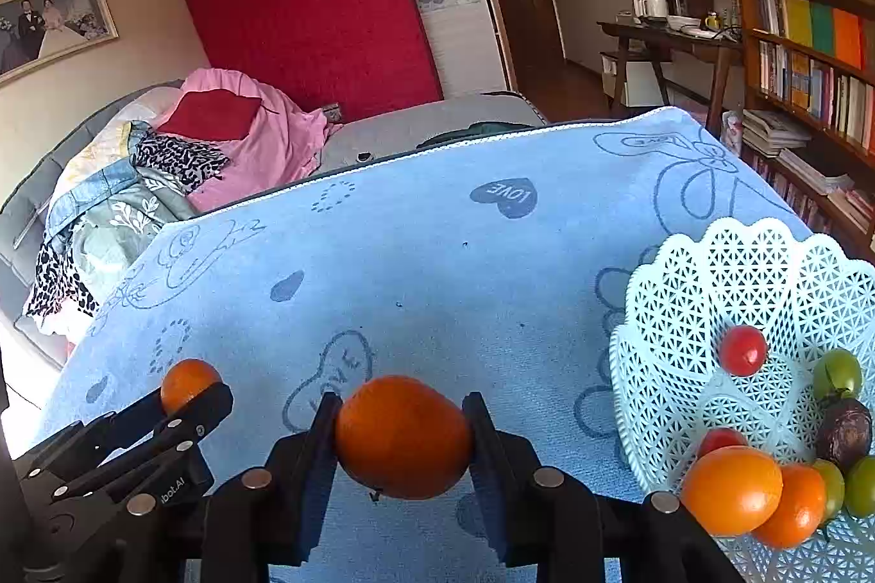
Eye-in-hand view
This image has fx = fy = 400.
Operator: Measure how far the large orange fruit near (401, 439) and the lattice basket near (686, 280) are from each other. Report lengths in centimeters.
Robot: It comes to 18.3 centimeters.
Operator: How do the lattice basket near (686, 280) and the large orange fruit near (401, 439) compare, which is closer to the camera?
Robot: The large orange fruit is closest.
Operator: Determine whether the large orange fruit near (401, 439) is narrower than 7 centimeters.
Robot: Yes.
